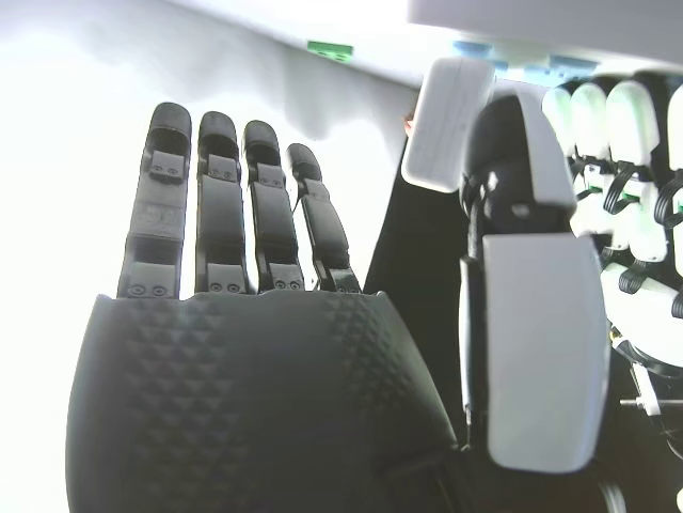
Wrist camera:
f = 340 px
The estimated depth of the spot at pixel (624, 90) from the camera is 0.126 metres.
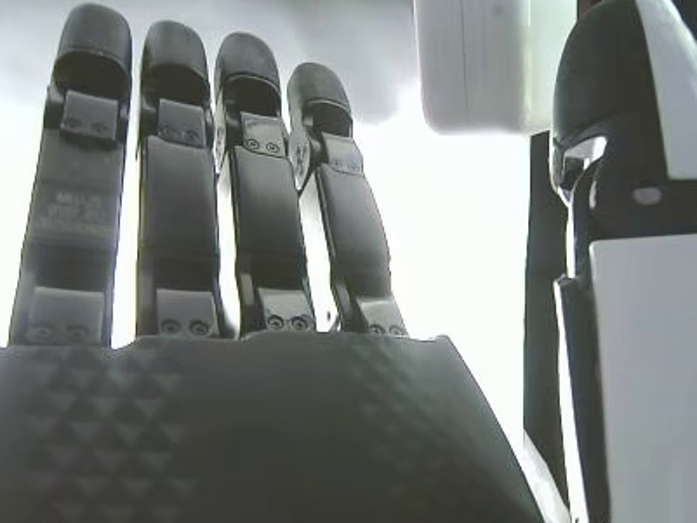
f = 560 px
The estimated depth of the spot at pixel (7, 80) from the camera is 0.361 metres.
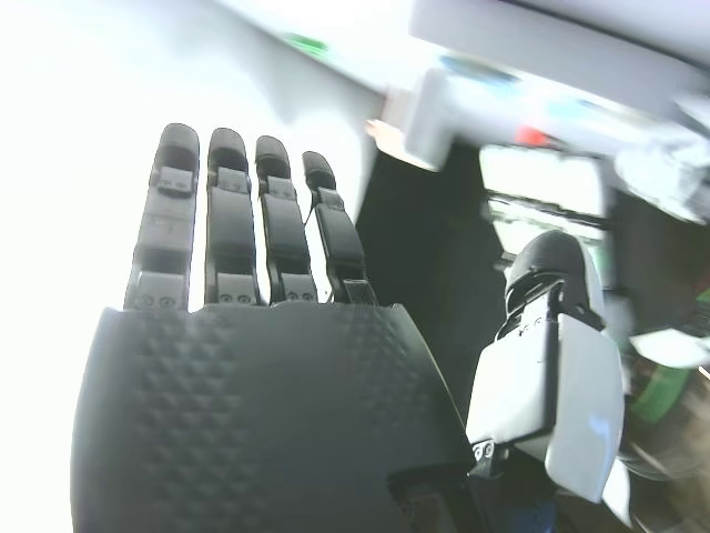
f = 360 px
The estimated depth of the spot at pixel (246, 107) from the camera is 0.456 metres.
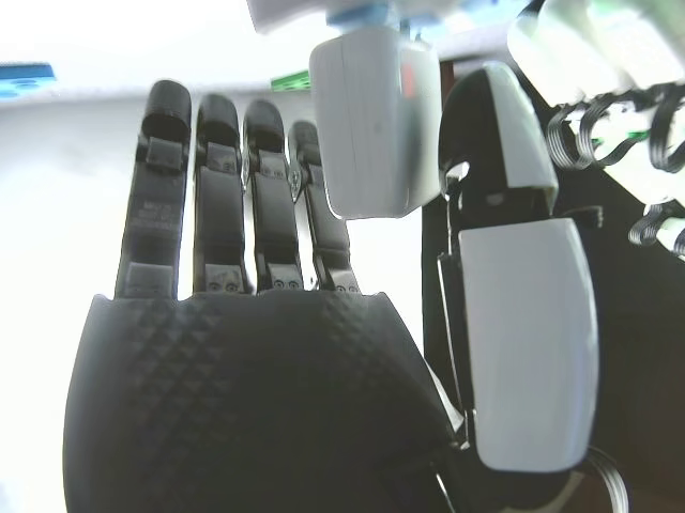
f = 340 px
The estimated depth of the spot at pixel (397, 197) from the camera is 0.100 metres.
